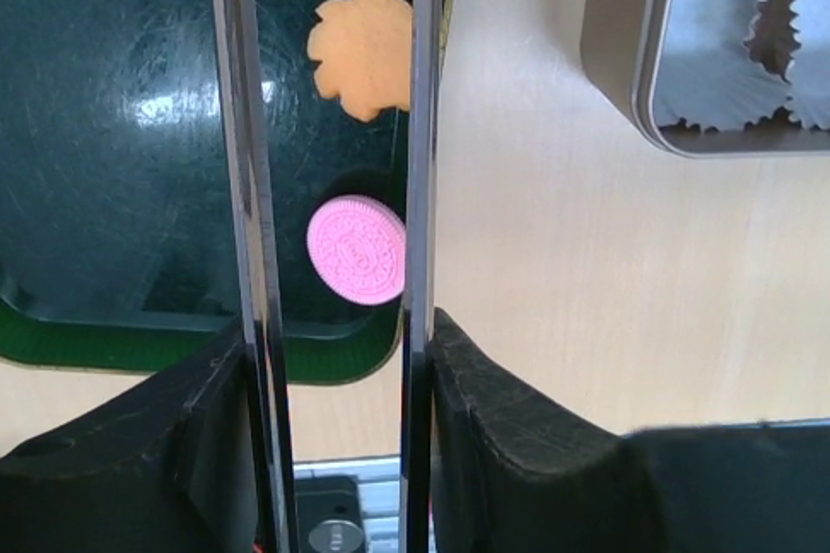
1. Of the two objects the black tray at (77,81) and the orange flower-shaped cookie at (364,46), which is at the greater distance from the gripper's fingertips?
the black tray
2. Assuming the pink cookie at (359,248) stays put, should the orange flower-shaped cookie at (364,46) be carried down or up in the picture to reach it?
down
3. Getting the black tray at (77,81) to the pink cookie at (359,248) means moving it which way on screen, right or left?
right
